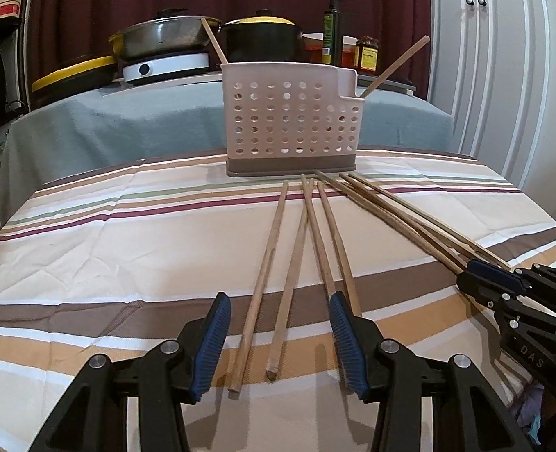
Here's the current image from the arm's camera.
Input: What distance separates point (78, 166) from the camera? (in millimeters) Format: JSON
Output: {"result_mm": 462}
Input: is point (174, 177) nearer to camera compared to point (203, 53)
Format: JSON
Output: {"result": true}
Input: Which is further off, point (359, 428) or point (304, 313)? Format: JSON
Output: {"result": "point (304, 313)"}
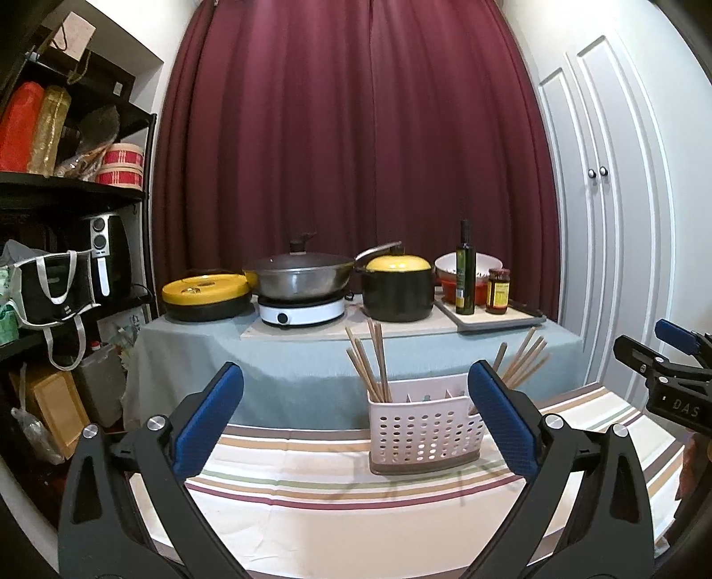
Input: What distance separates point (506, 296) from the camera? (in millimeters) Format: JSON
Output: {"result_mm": 711}
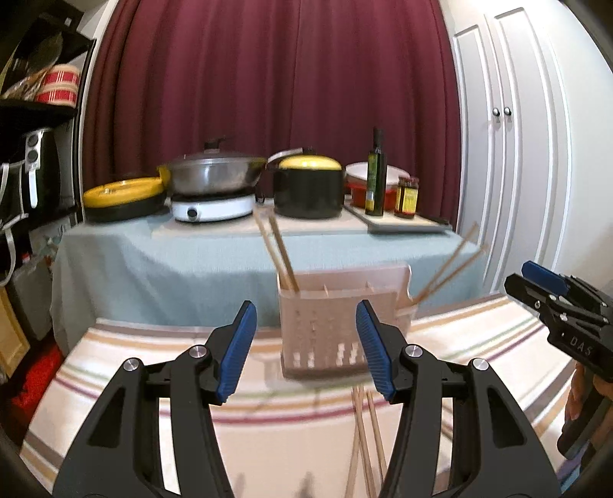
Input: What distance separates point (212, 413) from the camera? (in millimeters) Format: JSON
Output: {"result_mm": 228}
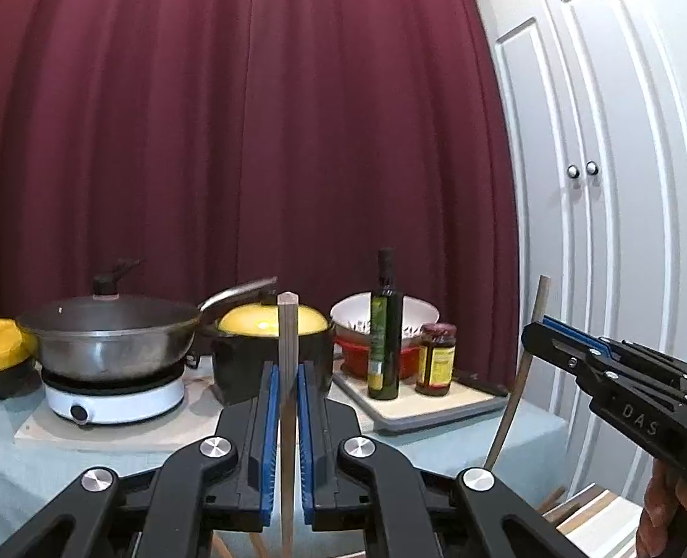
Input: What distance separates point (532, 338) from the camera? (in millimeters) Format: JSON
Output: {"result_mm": 199}
